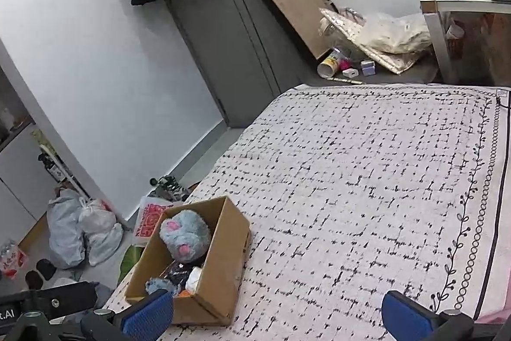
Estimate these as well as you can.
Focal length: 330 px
For a 20 cm opening, is the plush toy at (x=185, y=234) narrow enough?

yes

which one closer to camera, the brown cardboard box or the patterned white blanket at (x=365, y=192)?

the brown cardboard box

Q: distance between the brown cardboard box at (x=212, y=306) and the plush toy at (x=185, y=234)?

13.6 cm

